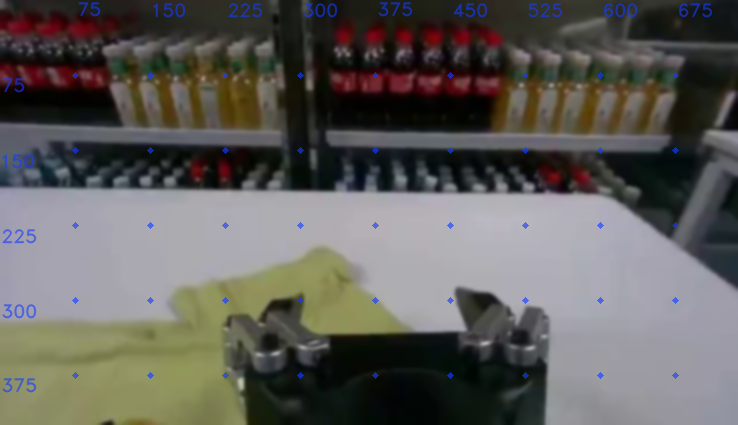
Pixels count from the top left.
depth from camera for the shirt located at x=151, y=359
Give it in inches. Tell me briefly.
Depth: 10.6 inches.
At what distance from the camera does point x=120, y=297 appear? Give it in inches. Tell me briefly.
I'd estimate 12.8 inches.
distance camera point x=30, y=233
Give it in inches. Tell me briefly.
That's 15.9 inches.
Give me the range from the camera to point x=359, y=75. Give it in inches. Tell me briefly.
Roughly 37.1 inches from the viewpoint.
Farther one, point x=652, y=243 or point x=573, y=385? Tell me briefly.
point x=652, y=243
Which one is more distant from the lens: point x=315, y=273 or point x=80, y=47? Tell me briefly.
That's point x=80, y=47.
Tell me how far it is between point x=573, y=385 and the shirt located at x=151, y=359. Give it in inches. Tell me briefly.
About 11.6 inches.
